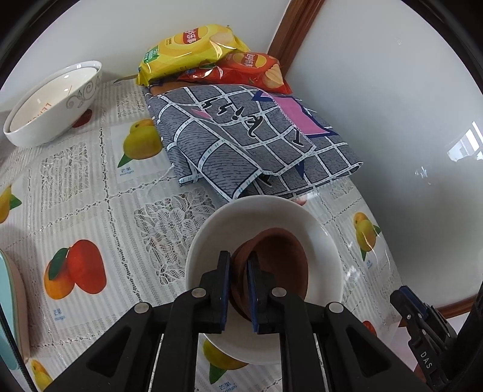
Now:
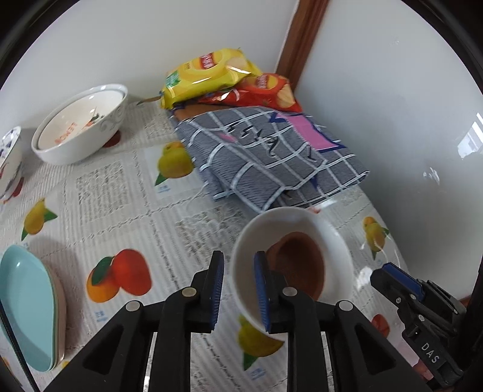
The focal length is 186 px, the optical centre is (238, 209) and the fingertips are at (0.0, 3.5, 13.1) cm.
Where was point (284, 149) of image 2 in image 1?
[267, 131]
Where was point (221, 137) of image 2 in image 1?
[194, 113]
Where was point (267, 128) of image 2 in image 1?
[249, 107]
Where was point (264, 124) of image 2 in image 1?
[246, 102]
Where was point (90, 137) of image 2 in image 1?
[57, 115]
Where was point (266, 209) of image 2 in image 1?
[237, 197]
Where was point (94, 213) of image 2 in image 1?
[54, 198]
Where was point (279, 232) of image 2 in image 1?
[255, 225]
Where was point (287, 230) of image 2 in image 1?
[265, 224]
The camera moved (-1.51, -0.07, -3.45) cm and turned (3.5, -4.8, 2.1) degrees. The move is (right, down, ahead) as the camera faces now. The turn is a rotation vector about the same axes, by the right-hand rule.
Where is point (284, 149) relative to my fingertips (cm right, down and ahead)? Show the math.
In image 1: (267, 131)
Lens distortion: small
With the camera's turn undone = (267, 131) rotated by (-3.5, 4.8, -2.1) degrees = (280, 142)
Parallax in y = 142 − 149 = -7 px, too small to triangulate
Depth ≈ 26.4 cm
Right of the camera ≈ 7.0 cm
Down from the camera ≈ -9.1 cm
From the fingertips = (right, down, depth) − fingertips = (7.0, -9.1, 26.4) − (0.0, 3.5, 13.1) = (7.0, -12.6, 13.3) cm
Between the fingers? no
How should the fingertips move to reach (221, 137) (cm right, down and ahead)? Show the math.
In image 1: (194, 113)
Lens distortion: too large to triangulate
Depth ≈ 21.9 cm
Right of the camera ≈ -2.1 cm
Down from the camera ≈ -9.0 cm
From the fingertips = (right, down, depth) − fingertips = (-2.1, -9.0, 21.9) − (0.0, 3.5, 13.1) = (-2.1, -12.5, 8.8) cm
Between the fingers? no
